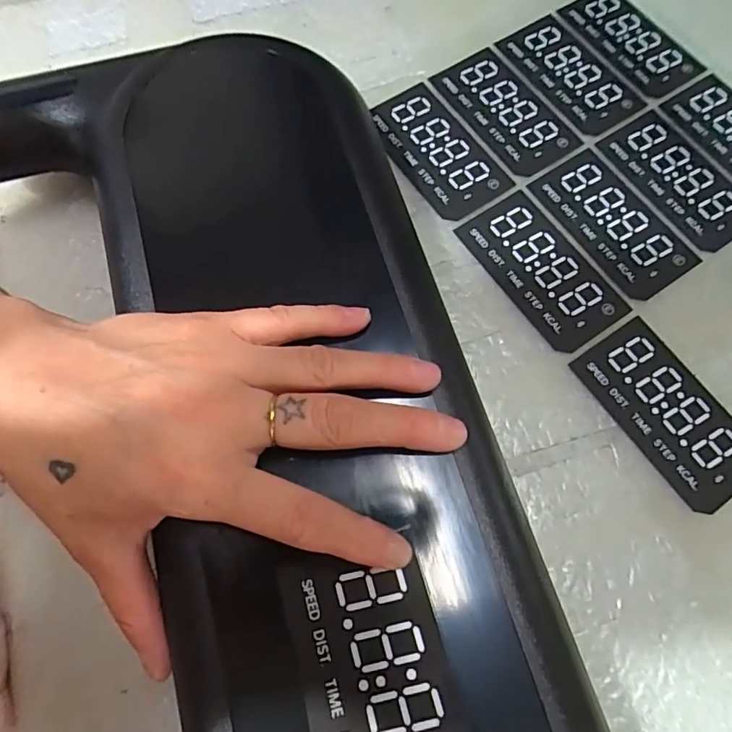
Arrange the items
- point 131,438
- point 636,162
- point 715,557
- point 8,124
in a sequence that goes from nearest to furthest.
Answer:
point 131,438 → point 715,557 → point 8,124 → point 636,162

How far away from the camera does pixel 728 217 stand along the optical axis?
0.286 m

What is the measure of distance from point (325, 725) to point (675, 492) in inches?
7.23

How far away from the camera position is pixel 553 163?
297 millimetres

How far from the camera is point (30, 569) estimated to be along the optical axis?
0.228 metres

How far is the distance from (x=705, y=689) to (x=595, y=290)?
0.612 ft

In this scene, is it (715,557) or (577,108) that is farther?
(577,108)

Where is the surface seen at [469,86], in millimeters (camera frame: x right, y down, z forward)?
(65, -176, 316)

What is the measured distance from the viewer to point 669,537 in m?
0.230

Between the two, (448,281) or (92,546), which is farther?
(448,281)

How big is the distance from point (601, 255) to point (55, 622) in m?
0.321

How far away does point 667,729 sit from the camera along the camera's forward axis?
206 mm

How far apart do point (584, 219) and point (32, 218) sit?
312 mm

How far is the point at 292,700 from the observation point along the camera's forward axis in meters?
0.166

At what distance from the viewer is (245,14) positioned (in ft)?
1.098

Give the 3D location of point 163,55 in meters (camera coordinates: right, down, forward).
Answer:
(-0.107, -0.164, 0.265)

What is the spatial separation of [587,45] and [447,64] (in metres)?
0.096

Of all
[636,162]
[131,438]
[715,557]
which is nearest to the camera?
[131,438]

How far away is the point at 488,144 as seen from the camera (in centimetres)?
30.2

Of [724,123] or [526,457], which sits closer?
[526,457]

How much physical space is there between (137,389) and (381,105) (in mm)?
236

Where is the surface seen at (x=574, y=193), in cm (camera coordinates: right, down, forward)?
(12.0, -10.0, 29.0)

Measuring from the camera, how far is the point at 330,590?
17.6 cm
